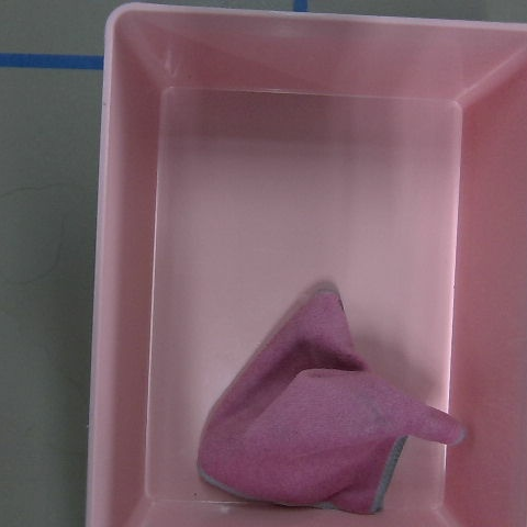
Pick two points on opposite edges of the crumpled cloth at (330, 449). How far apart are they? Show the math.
Actual span ≈ 14.2 cm
Opposite edges: (248, 361), (381, 504)
Span in pixels = √((381 − 248)² + (504 − 361)²) = 195 px
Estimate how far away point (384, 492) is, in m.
0.371
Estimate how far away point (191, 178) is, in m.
0.372
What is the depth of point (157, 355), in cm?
37.3
